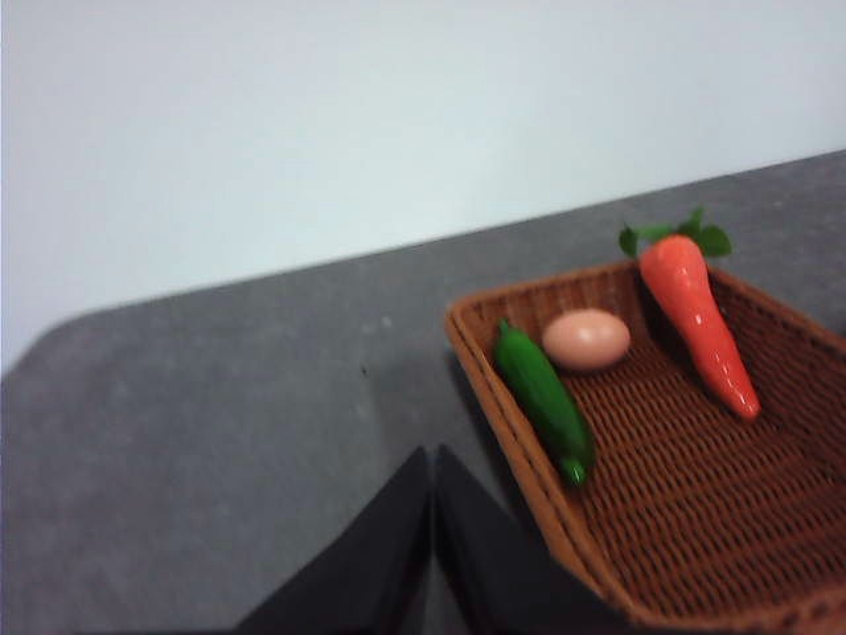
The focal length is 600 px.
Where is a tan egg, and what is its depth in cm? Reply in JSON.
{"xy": [587, 339], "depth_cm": 40.2}
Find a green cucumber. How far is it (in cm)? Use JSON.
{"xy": [542, 397], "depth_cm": 36.0}
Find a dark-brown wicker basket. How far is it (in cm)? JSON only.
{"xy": [699, 528], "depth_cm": 29.4}
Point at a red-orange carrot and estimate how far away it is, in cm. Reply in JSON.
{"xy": [697, 320], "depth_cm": 38.9}
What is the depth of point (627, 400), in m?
0.393
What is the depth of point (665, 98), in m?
0.756
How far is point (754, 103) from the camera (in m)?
0.785
